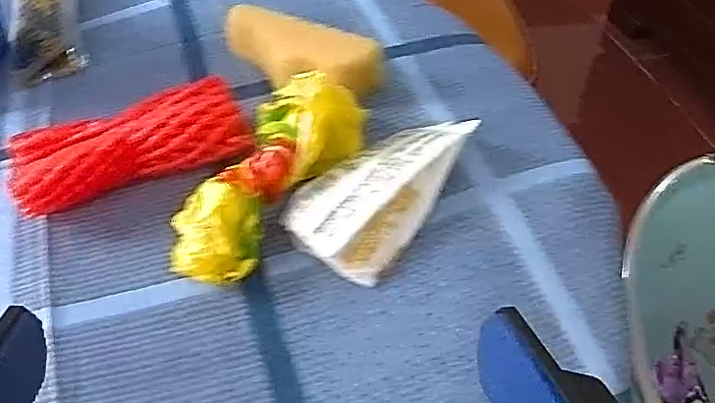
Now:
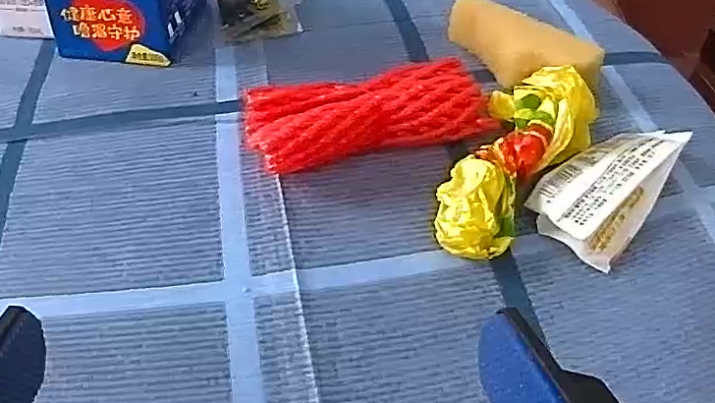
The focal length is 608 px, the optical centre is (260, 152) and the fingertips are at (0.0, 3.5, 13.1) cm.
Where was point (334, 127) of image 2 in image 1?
[77, 166]
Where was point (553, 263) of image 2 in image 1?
[313, 281]
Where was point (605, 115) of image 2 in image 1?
[391, 112]
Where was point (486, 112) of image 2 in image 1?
[243, 129]
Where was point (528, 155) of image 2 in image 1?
[272, 172]
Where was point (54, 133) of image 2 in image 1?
out of view
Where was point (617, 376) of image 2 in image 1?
[372, 400]
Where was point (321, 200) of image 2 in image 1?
[82, 236]
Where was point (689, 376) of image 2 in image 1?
[463, 396]
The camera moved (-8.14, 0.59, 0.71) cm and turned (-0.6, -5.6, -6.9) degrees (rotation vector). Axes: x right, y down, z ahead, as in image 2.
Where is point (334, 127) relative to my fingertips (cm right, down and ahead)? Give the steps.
In image 1: (77, 166)
Lens distortion: small
Without the rotation = (77, 166) rotated by (0.6, 5.6, 6.9) degrees = (140, 141)
Disparity in x = 140 - 334 = -194 px
Pixels from centre = 140 - 260 = -120 px
Depth = (focal length * move right - pixels from centre * move ahead) / disparity = (608 * (-8.14) - (-120) * 0.71) / (-194) = (-4949.12 - (-85.2)) / (-194) = -4863.92 / (-194) = 25.1 cm
Right of the camera = (x - centre x) * depth / focal length = (334 - 260) * 25.1 / 608 = 3.1 cm
Down from the camera = (y - centre y) * depth / focal length = (127 - 152) * 25.1 / 608 = -1.0 cm
From the fingertips = (right, down, depth) - fingertips = (3.1, -1.0, 25.1) - (0.0, 3.5, 13.1) = (3.1, -4.5, 12.0) cm
Is that point where the fingertips would close? no
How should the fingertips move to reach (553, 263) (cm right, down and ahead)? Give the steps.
In image 1: (313, 281)
Lens distortion: too large to triangulate
Depth ~ 22.0 cm
Right of the camera ~ 11.7 cm
Down from the camera ~ 4.4 cm
From the fingertips = (right, down, depth) - fingertips = (11.7, 4.4, 22.0) - (0.0, 3.5, 13.1) = (11.7, 0.9, 8.9) cm
Is that point where the fingertips would close? no
